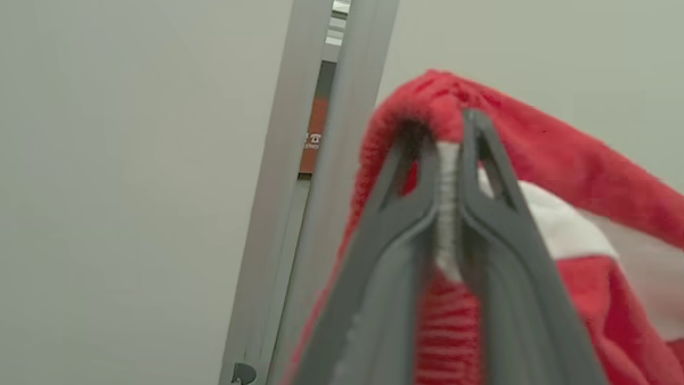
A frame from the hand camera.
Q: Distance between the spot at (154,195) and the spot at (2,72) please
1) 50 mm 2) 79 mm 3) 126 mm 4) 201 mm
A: 3) 126 mm
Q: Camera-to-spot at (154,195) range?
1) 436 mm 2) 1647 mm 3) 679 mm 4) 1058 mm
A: 1) 436 mm
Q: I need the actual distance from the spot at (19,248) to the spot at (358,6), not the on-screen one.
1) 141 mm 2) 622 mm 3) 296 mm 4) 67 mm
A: 3) 296 mm
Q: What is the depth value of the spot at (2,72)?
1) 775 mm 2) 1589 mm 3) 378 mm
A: 3) 378 mm
